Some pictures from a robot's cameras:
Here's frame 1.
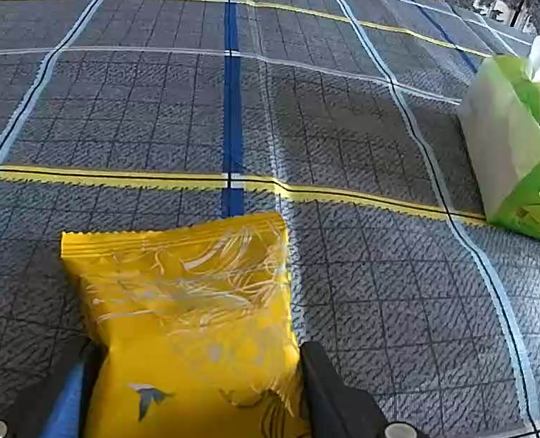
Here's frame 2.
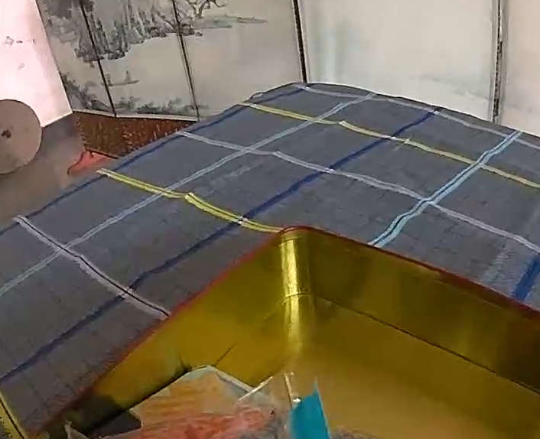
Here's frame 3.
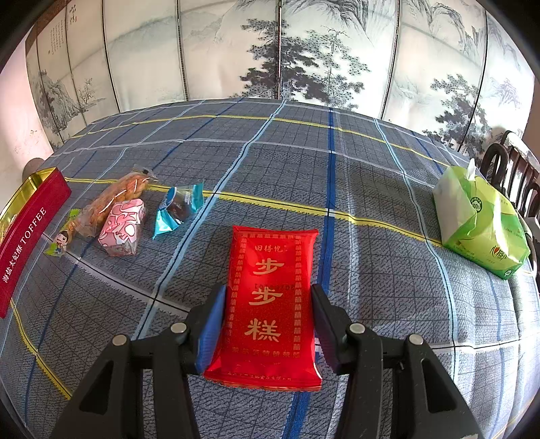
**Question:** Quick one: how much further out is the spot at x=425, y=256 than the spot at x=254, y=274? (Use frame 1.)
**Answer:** About 4.4 cm.

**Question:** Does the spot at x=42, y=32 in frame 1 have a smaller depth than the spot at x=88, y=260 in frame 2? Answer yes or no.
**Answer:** Yes.

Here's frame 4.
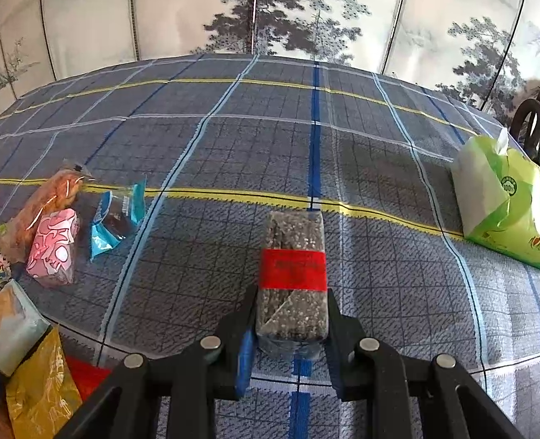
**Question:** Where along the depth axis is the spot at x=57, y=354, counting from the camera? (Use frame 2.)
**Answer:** About 25.8 cm.

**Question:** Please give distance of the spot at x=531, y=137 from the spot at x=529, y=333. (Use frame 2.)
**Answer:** About 39.5 cm.

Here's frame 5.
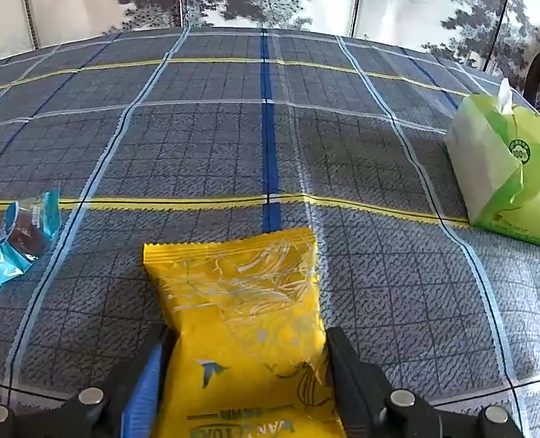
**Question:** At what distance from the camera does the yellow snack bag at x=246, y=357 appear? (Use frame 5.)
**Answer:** About 9.6 cm.

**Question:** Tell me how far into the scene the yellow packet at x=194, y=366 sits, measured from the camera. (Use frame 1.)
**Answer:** About 9.9 cm.

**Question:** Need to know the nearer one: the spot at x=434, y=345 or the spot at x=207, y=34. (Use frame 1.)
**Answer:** The spot at x=434, y=345.

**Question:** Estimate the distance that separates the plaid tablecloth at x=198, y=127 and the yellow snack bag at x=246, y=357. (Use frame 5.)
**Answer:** About 17.0 cm.

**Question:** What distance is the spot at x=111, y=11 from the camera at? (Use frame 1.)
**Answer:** About 27.9 cm.

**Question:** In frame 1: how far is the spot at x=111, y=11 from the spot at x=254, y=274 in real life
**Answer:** About 25.4 cm.

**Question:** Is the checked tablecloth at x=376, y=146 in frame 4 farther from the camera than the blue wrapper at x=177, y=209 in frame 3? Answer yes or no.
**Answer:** Yes.

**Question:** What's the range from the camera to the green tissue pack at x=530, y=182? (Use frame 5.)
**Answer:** About 15.0 cm.

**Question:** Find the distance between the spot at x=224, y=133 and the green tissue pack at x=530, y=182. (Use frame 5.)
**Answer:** About 19.8 cm.

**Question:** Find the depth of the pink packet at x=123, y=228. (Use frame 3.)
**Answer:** About 13.1 cm.

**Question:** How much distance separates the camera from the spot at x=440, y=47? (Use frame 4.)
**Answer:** About 63.7 cm.

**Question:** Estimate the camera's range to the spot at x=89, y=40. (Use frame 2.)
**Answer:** About 176.5 cm.

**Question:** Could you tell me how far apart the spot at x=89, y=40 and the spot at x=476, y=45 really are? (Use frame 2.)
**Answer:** About 148.0 cm.

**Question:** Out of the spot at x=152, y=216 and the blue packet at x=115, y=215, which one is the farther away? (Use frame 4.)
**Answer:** The spot at x=152, y=216.

